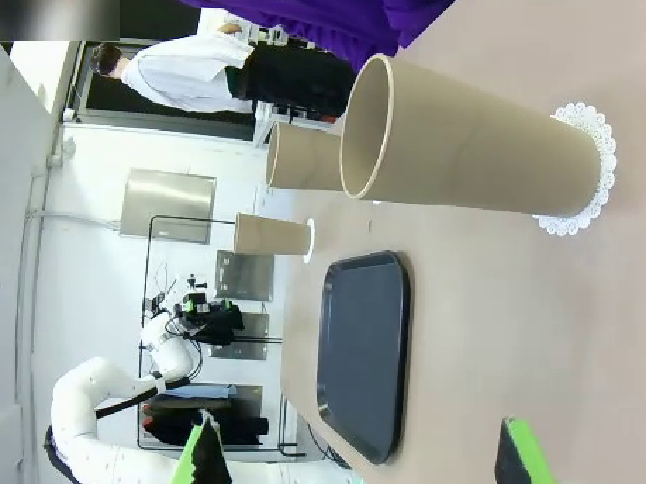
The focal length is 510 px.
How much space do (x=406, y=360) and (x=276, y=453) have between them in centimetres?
416.1

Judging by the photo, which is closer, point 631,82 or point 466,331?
point 631,82

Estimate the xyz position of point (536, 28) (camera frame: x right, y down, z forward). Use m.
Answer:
(0.176, -0.184, 0.380)

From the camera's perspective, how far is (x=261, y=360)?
4399 mm

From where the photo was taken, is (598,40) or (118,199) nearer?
(598,40)

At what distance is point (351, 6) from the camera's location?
0.77 m

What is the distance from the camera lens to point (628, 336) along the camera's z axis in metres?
0.26

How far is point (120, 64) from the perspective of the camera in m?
2.41

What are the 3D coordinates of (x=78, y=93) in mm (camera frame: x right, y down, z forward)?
(-2339, -1454, 4378)

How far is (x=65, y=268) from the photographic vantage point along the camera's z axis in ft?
13.48

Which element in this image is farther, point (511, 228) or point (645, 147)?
point (511, 228)

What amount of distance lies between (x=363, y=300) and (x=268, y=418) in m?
3.96

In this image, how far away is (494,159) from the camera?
0.27 metres

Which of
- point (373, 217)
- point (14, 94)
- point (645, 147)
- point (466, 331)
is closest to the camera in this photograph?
point (645, 147)

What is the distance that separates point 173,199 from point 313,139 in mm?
3999

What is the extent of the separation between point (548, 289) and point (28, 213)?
4426 mm

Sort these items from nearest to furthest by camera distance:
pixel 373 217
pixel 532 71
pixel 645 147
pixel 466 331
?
pixel 645 147 → pixel 532 71 → pixel 466 331 → pixel 373 217

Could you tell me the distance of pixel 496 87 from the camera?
43.7 centimetres

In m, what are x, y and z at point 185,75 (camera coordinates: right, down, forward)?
(-0.665, -0.809, 2.319)

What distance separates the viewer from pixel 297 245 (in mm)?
1065

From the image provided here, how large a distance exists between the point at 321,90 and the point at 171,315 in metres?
1.62

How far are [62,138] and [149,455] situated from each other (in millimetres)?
4101

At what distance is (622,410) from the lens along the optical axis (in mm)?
254
